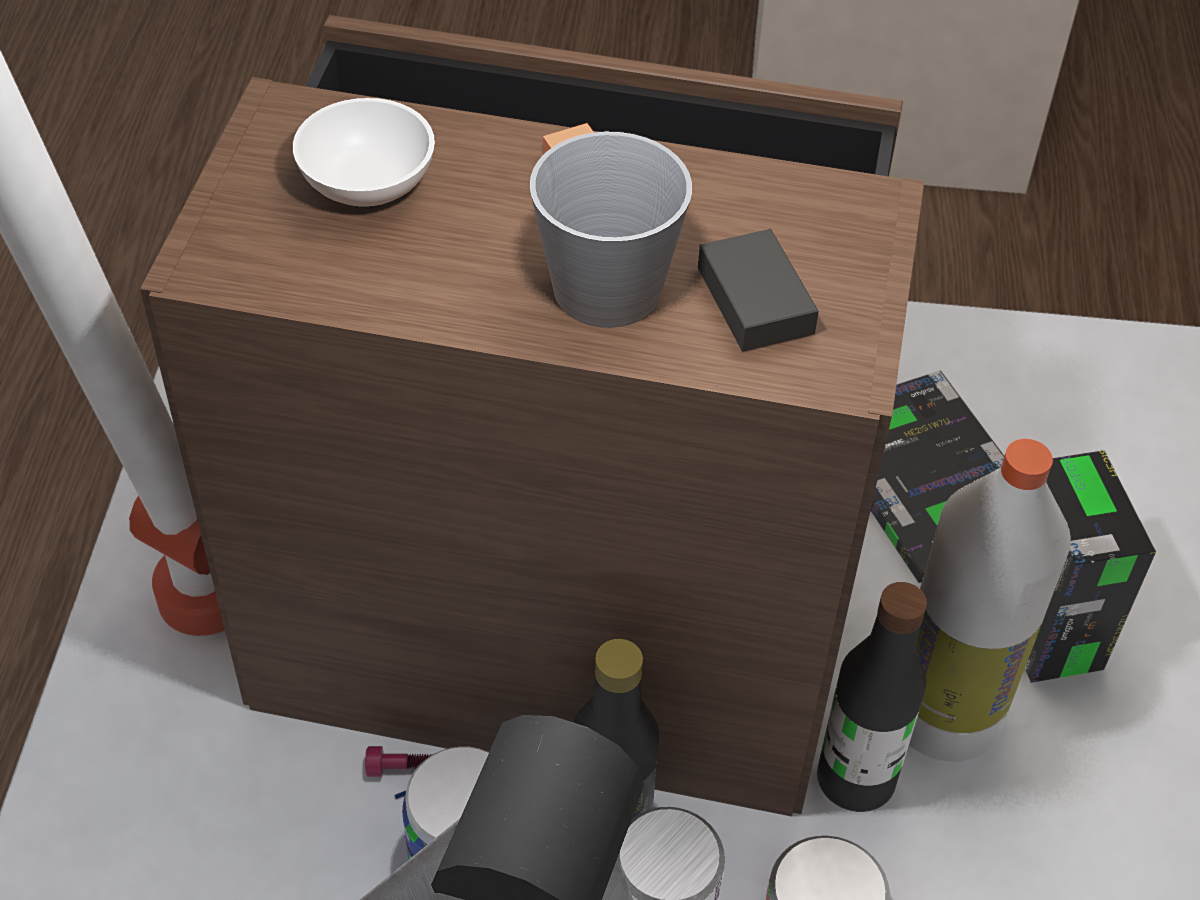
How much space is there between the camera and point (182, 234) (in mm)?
1051

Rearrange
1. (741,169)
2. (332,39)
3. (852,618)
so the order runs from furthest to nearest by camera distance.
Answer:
1. (852,618)
2. (332,39)
3. (741,169)

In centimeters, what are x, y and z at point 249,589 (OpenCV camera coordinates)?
(-24.4, 9.7, 123.5)

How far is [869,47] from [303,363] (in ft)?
5.463

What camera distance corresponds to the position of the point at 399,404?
1047 mm

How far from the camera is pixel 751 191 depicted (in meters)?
1.087

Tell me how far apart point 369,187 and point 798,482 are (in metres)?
0.303

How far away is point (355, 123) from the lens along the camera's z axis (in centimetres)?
109.3

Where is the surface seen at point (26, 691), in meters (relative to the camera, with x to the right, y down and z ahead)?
(-0.677, 0.285, 2.099)

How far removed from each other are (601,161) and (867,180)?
18.7cm

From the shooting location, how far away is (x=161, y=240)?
259.2cm

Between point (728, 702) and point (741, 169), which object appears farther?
point (728, 702)

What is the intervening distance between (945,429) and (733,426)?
0.590 metres

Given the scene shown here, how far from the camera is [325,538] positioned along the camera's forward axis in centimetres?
116.8

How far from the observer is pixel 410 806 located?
120.4cm

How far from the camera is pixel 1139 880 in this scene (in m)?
1.291

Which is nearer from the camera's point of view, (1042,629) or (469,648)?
(469,648)

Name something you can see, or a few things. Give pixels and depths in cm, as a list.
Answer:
- box [757, 289]: 100.4 cm
